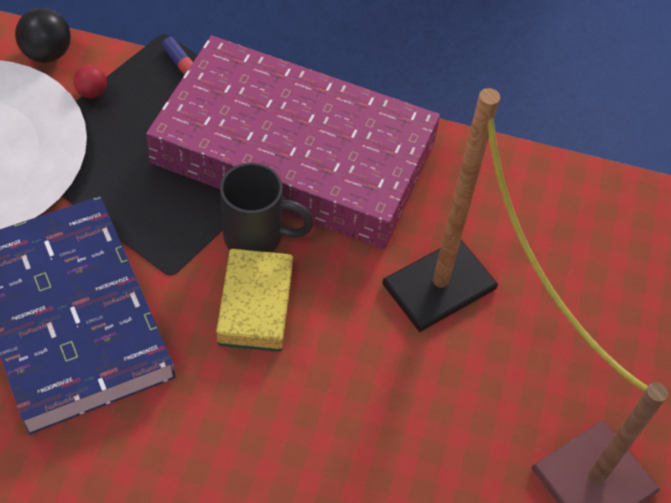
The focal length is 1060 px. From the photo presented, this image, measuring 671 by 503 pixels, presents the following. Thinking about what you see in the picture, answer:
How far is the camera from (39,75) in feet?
4.272

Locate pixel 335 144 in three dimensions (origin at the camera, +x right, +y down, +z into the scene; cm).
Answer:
(0.0, -12.2, 121.4)

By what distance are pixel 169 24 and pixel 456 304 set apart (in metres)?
1.520

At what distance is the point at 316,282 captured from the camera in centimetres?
118.1

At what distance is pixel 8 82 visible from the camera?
1.297m

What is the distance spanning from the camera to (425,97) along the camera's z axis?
2384 mm

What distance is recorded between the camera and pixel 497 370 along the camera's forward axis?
1.134 m

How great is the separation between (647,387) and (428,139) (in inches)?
17.19

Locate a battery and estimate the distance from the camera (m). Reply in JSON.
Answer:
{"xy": [177, 54], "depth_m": 1.328}

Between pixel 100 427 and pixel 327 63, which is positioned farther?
pixel 327 63

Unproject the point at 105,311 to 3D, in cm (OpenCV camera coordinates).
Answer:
(-24.0, 6.2, 110.6)

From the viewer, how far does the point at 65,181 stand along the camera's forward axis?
47.96 inches

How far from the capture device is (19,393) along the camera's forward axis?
3.449ft

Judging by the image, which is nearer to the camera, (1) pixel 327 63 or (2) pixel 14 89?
(2) pixel 14 89

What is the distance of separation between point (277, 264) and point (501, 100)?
135.9cm

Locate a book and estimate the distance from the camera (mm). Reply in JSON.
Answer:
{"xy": [74, 317], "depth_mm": 1101}

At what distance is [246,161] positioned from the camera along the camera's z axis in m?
1.194

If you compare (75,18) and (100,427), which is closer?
(100,427)

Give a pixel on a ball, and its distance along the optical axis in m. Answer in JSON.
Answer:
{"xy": [90, 81], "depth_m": 1.274}

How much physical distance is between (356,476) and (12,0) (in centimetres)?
180.8
